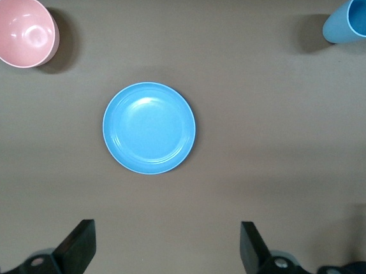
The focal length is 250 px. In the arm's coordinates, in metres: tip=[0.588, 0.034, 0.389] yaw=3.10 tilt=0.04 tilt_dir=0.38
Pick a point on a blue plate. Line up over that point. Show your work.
Blue plate: pixel (150, 127)
Spot straight below the gripper: (186, 141)
Error right in the image ≈ -0.079 m
Error up in the image ≈ 0.032 m
Image right, in the arm's axes = (cos(yaw), sin(yaw)) = (cos(3.10), sin(3.10)) = (-0.999, 0.042)
Image up, in the arm's axes = (-sin(yaw), cos(yaw)) = (-0.042, -0.999)
Move = error right × image right + error up × image up = -0.079 × (-0.999, 0.042) + 0.032 × (-0.042, -0.999) = (0.078, -0.035) m
New position = tip + move = (0.588, 0.034) + (0.078, -0.035) = (0.666, -0.001) m
Length of the move = √(0.078² + (-0.035)²) = 0.085 m
Lined up before the move (within 0.02 m)? 0.085 ≥ 0.02, so no
